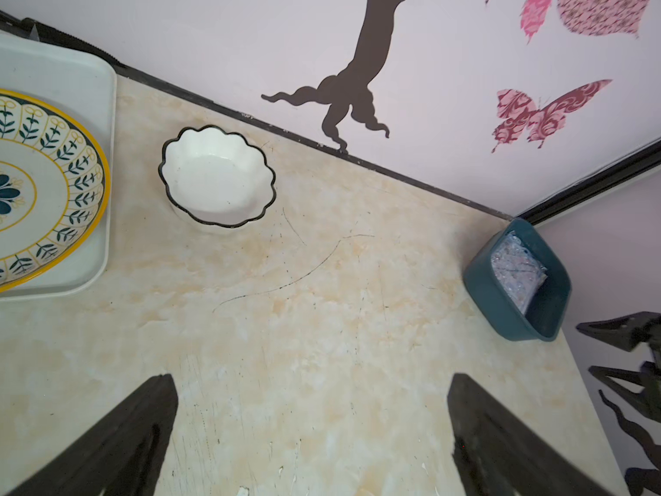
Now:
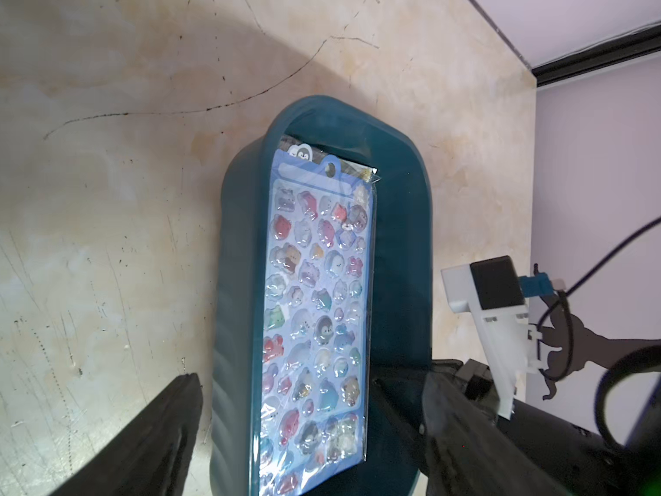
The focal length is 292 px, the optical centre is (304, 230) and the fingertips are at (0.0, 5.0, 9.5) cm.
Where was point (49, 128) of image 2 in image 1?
[214, 307]
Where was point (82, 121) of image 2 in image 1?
[227, 302]
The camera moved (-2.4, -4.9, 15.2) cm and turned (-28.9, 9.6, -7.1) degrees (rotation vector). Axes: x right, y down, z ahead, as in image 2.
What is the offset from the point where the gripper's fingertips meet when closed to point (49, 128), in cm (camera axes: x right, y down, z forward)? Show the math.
Same point in image 1: (214, 307)
Lens distortion: small
Without the rotation = (214, 307) rotated by (28.9, -9.6, 7.1) degrees = (155, 140)
Parallax in x = 155 - 49 = 106 px
Pixels from centre = 155 - 304 = -149 px
Depth = (focal length * move right - pixels from centre * move ahead) / parallax = (292 * (-2.4) - (-149) * 15.2) / 106 = (-700.8 - (-2264.8)) / 106 = 1564 / 106 = 14.8 cm
Right of the camera: about -13.0 cm
Down from the camera: about -4.8 cm
From the fingertips = (right, down, depth) - fingertips = (-13.0, -4.8, 14.8) - (0.0, 5.0, 9.5) = (-13.0, -9.8, 5.3) cm
Between the fingers? no
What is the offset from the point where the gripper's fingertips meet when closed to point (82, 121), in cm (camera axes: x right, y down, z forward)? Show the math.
Same point in image 1: (227, 302)
Lens distortion: small
Without the rotation = (227, 302) rotated by (28.9, -9.6, 7.1) degrees = (170, 137)
Parallax in x = 170 - 82 = 88 px
Pixels from centre = 170 - 304 = -134 px
Depth = (focal length * move right - pixels from centre * move ahead) / parallax = (292 * (-2.4) - (-134) * 15.2) / 88 = (-700.8 - (-2036.8)) / 88 = 1336 / 88 = 15.2 cm
Right of the camera: about -11.6 cm
Down from the camera: about -5.3 cm
From the fingertips = (right, down, depth) - fingertips = (-11.6, -5.3, 15.2) - (0.0, 5.0, 9.5) = (-11.6, -10.3, 5.7) cm
Between the fingers? no
